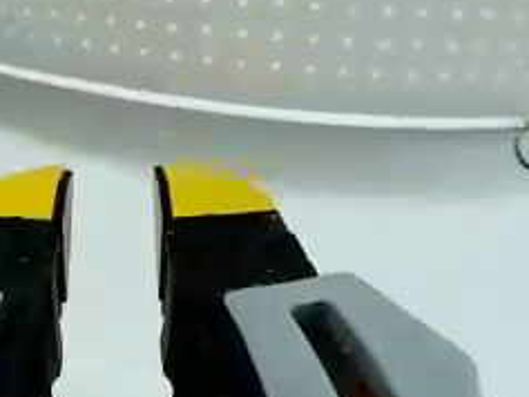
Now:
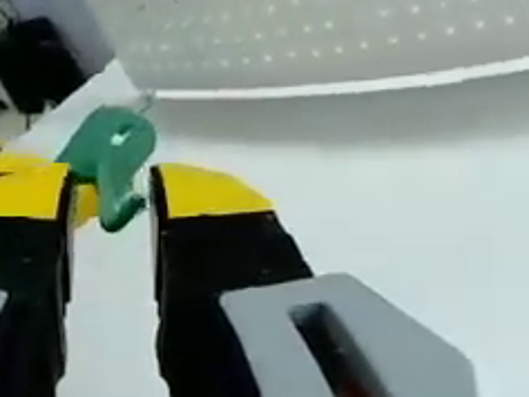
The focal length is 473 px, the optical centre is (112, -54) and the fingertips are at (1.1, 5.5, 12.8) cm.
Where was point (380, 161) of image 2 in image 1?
[95, 169]
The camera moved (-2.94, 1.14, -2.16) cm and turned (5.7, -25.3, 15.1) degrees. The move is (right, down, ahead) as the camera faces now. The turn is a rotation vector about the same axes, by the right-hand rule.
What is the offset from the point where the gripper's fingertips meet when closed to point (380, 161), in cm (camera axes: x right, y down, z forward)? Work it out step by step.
In image 1: (95, 169)
Lens distortion: too large to triangulate
Depth by eye ≈ 27.6 cm
Right of the camera ≈ 19.4 cm
Down from the camera ≈ 15.6 cm
From the fingertips = (right, down, depth) − fingertips = (19.4, 15.6, 27.6) − (1.1, 5.5, 12.8) = (18.3, 10.1, 14.8) cm
Between the fingers? no
